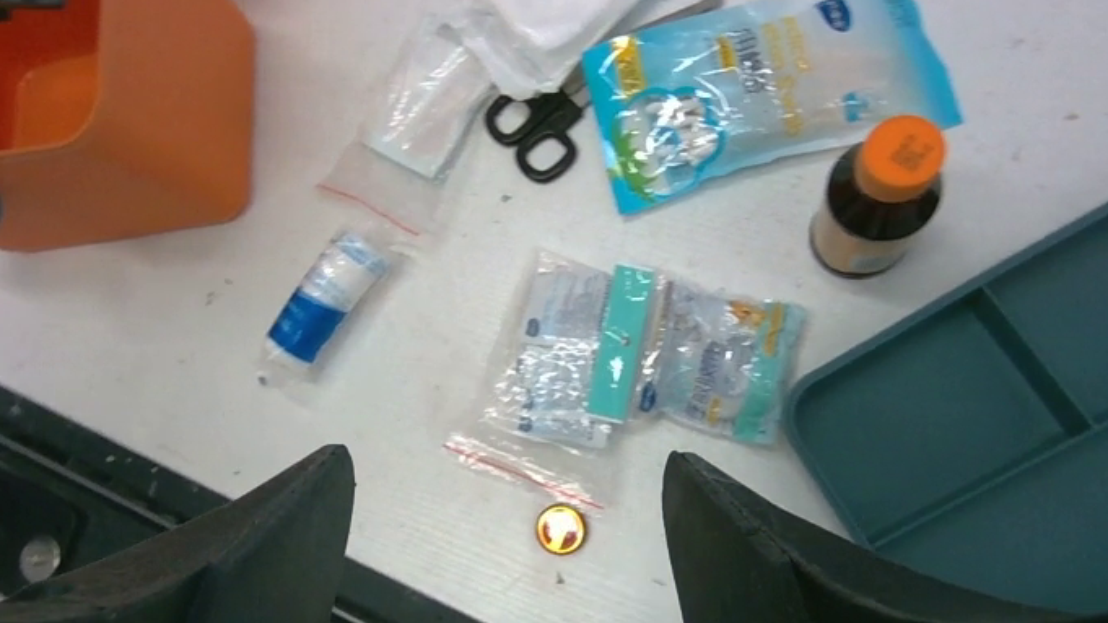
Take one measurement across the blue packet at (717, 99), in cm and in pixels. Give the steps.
Actual size ≈ 16.9 cm
Opposite edges: (600, 131), (928, 42)
Size in the image = sqrt((928 - 600)^2 + (131 - 42)^2) = 340 px
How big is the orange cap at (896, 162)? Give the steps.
Actual size ≈ 3.2 cm
Opposite edges: (872, 196), (928, 121)
Size in the image = sqrt((928 - 872)^2 + (196 - 121)^2) = 94 px
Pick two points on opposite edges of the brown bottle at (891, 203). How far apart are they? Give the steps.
Actual size ≈ 4.2 cm
Opposite edges: (835, 166), (923, 225)
Size in the image = sqrt((923 - 835)^2 + (225 - 166)^2) = 106 px
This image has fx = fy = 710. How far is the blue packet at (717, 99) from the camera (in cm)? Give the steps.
Distance = focal length * actual size / size in the image = 710 * 16.9 / 340 = 35.3 cm
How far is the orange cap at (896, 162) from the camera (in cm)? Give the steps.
Distance = focal length * actual size / size in the image = 710 * 3.2 / 94 = 24.2 cm
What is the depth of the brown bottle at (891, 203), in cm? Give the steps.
Distance = focal length * actual size / size in the image = 710 * 4.2 / 106 = 28.1 cm
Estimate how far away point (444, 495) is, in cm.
38.9
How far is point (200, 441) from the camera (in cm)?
43.6
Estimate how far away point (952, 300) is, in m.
0.310
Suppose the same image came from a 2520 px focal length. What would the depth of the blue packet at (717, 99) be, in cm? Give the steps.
Distance = focal length * actual size / size in the image = 2520 * 16.9 / 340 = 125.3 cm
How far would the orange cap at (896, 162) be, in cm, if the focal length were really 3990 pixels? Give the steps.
Distance = focal length * actual size / size in the image = 3990 * 3.2 / 94 = 135.8 cm
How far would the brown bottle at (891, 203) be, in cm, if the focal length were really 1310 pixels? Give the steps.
Distance = focal length * actual size / size in the image = 1310 * 4.2 / 106 = 51.9 cm
